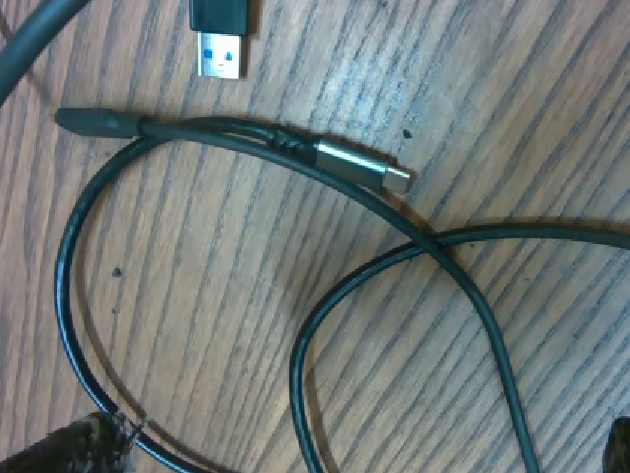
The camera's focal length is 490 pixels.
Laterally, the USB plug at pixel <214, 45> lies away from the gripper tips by 4.7 centimetres to the left.
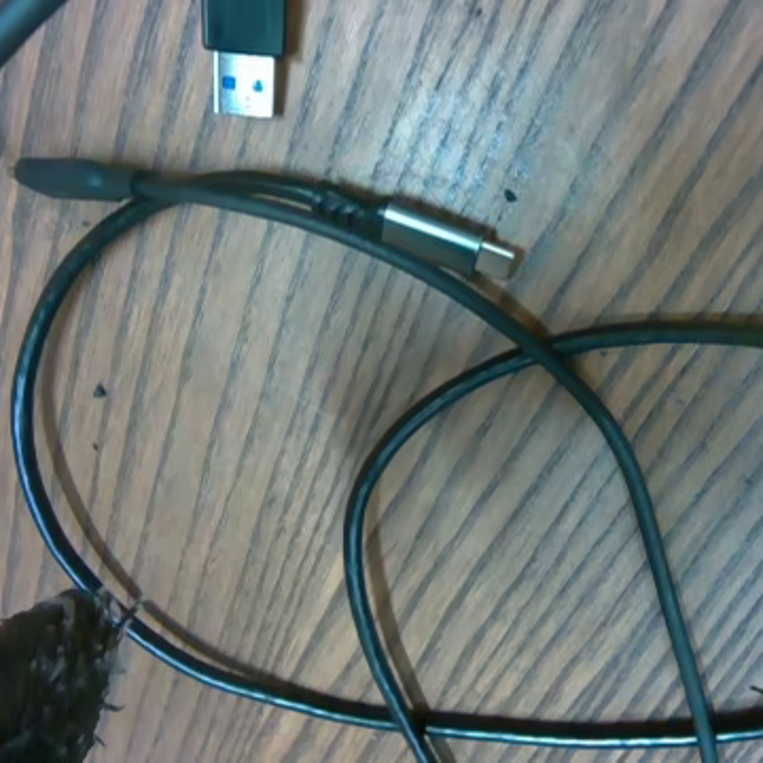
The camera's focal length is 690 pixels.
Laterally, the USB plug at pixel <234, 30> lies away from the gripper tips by 4.6 centimetres to the left.
